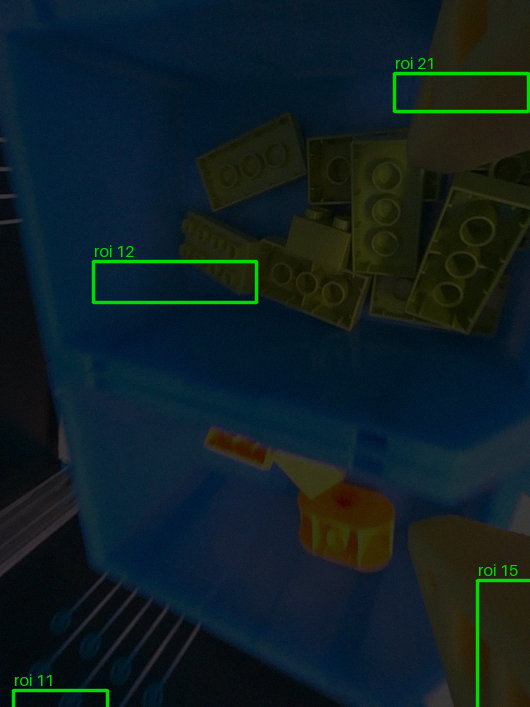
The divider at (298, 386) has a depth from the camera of 18 centimetres.
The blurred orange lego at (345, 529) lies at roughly 27 centimetres from the camera.
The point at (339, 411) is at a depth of 17 centimetres.
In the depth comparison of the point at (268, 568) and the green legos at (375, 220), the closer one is the green legos at (375, 220).
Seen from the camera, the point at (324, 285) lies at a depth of 24 centimetres.
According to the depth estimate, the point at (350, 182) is 21 centimetres from the camera.
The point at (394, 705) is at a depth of 21 centimetres.
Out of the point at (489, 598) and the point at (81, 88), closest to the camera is the point at (489, 598).
